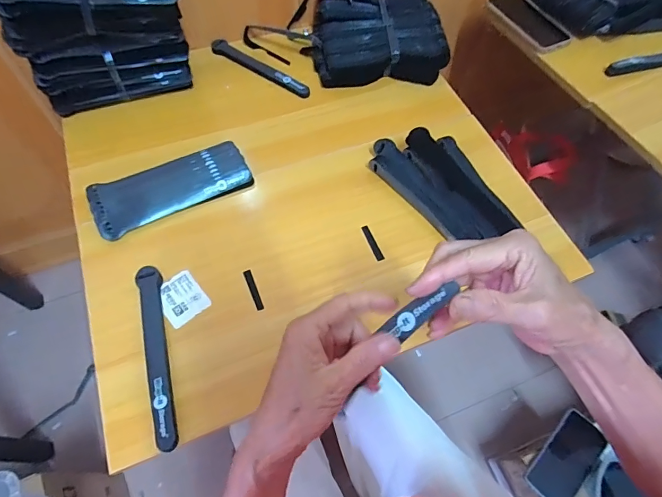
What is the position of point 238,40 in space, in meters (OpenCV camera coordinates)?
(-0.162, -0.366, 0.710)

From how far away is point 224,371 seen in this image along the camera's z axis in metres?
0.44

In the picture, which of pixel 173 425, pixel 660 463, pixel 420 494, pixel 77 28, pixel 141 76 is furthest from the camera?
pixel 141 76

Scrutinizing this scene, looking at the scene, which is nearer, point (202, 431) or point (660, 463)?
point (660, 463)

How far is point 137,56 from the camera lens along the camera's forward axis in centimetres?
57.8

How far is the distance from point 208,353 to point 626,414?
0.38 meters

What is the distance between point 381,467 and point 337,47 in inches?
23.95

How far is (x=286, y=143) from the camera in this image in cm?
66.7

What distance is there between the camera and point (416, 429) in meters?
0.50

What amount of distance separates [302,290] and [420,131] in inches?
10.81

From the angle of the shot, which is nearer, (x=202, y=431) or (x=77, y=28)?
(x=202, y=431)

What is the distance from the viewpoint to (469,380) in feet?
3.08

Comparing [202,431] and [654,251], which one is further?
[654,251]

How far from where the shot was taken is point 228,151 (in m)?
0.57

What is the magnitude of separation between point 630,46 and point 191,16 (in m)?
0.81

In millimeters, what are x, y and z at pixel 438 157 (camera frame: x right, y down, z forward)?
(147, -124, 549)

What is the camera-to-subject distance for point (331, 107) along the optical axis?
0.68 meters

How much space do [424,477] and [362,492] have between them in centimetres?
10.4

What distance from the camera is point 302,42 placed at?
2.308 ft

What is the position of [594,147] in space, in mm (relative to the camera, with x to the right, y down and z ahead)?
(622, -237, 951)

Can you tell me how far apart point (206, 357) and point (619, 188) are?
41.04 inches

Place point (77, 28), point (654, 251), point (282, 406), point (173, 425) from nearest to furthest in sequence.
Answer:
point (282, 406) → point (173, 425) → point (77, 28) → point (654, 251)

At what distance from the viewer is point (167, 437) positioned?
1.281 ft
